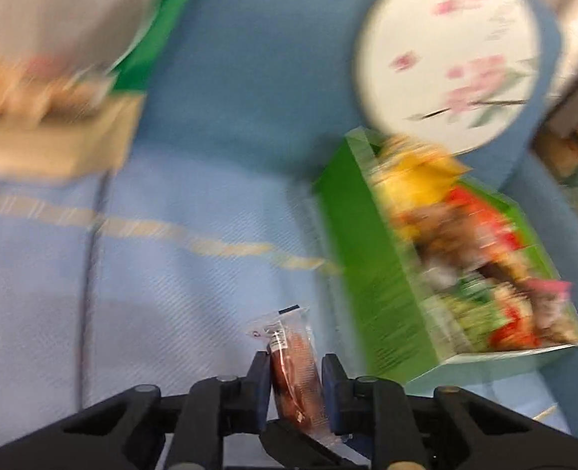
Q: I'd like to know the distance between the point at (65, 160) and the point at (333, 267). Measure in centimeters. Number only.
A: 20.7
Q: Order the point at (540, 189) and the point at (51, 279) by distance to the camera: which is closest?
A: point at (51, 279)
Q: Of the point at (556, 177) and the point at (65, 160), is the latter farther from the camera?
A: No
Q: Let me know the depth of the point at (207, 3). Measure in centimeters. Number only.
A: 22.9
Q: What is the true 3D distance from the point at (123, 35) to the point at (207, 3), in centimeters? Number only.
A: 7.4
